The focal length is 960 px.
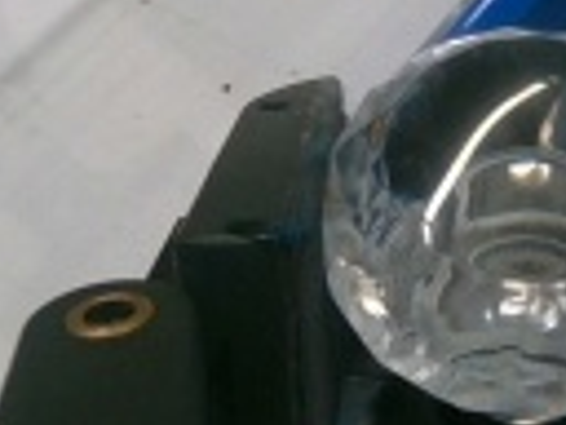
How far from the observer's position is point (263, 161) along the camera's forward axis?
3.65 inches

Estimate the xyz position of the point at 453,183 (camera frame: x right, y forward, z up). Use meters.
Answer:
(0.016, 0.088, 0.003)

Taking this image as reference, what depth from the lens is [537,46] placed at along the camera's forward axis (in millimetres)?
90

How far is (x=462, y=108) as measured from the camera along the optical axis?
91 mm

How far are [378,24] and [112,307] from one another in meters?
0.121

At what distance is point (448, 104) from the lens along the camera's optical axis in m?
0.091

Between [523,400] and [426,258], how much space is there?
0.015 m

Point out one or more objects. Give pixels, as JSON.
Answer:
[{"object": "faceted clear knob", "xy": [528, 227]}]

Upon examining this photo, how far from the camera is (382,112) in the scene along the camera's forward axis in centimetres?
9.2

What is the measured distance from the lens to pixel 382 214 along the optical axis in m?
0.089

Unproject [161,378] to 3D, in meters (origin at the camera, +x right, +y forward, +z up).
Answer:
(-0.008, 0.072, -0.012)

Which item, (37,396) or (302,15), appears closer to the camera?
(37,396)

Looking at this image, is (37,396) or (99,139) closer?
(37,396)

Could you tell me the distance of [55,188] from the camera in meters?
0.183

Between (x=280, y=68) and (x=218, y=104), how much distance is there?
14 millimetres

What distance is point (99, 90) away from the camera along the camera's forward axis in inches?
7.62
